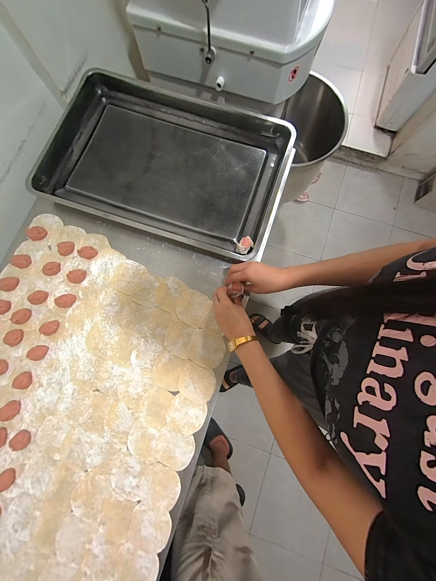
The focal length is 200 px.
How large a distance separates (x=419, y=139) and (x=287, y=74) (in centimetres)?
103.6

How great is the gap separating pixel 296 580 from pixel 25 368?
1658mm

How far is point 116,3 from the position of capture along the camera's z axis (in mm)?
578

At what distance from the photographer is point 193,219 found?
51.2 centimetres

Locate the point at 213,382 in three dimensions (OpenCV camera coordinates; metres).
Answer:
(-0.009, 0.203, 0.445)

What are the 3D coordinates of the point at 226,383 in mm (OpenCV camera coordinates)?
(50, 518, 1121)

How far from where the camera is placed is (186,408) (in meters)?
0.434

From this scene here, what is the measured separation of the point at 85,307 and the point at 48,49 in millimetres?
613

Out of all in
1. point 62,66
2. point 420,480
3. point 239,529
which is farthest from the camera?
point 239,529

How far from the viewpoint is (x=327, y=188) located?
1.379m

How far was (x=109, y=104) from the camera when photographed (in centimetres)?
57.0

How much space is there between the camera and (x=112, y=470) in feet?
1.350

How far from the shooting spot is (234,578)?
48.7 centimetres

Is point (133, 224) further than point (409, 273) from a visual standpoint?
Yes

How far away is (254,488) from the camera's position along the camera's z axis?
104.0 cm

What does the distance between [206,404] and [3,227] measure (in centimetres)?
66.9

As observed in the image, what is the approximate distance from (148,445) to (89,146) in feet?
2.506

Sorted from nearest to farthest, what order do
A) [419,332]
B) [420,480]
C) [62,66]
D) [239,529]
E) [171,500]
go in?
[420,480] < [419,332] < [171,500] < [62,66] < [239,529]

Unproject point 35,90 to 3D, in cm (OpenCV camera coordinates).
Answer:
(-45.2, -49.5, 49.7)

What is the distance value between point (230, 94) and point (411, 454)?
90.1 centimetres

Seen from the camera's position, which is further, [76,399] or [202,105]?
[202,105]

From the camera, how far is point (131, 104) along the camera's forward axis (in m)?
0.576
